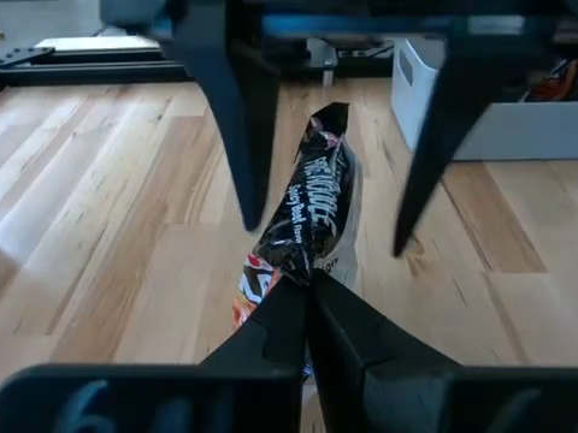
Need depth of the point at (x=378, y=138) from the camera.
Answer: The depth at the point at (x=378, y=138) is 38.1 cm.
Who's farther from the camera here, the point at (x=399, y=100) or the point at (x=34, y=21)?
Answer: Looking at the point at (x=399, y=100) and the point at (x=34, y=21), the one further back is the point at (x=34, y=21).
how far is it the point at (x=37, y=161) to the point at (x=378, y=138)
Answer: Between the point at (x=37, y=161) and the point at (x=378, y=138), the distance is 32.9 cm.
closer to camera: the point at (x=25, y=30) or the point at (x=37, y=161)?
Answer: Of the two, the point at (x=25, y=30) and the point at (x=37, y=161), the one nearest the camera is the point at (x=37, y=161).
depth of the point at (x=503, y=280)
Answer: The point at (x=503, y=280) appears at a camera distance of 25.2 cm.
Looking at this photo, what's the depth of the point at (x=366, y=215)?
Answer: The point at (x=366, y=215) is at a depth of 30.0 cm.
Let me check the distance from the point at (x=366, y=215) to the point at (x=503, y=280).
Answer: In the real scene, the point at (x=366, y=215) and the point at (x=503, y=280) are separated by 10.0 cm, point to point.
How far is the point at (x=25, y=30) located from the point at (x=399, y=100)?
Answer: The real-world distance between the point at (x=25, y=30) and the point at (x=399, y=100) is approximately 429.1 cm.
